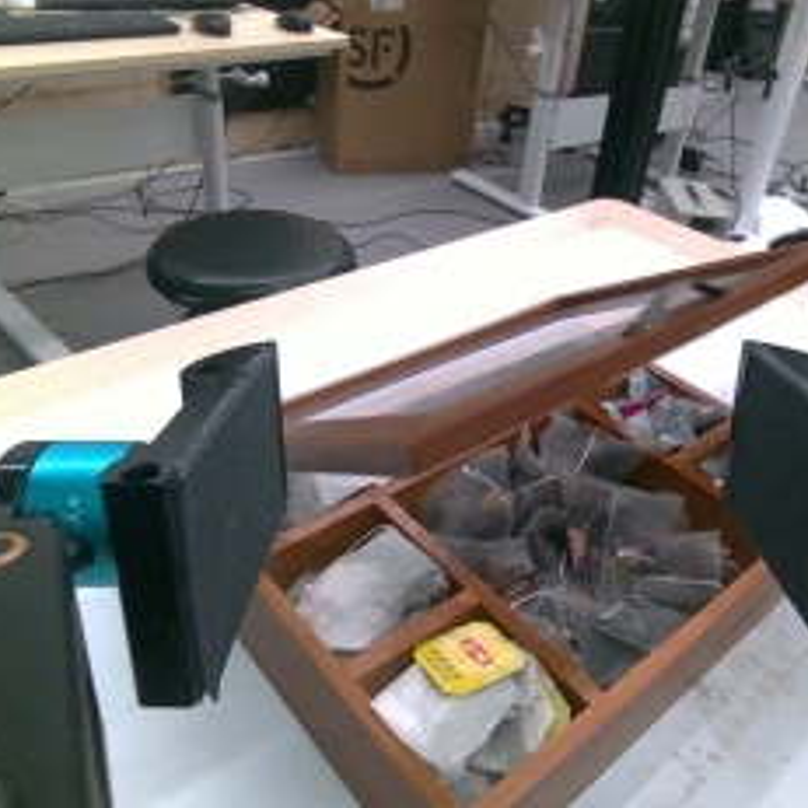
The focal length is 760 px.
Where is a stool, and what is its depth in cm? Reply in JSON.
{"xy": [236, 257], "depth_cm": 110.9}
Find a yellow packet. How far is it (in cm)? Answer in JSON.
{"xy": [470, 659], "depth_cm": 25.9}
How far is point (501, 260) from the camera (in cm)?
66.9
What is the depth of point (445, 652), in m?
0.261
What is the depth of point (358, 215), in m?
2.426
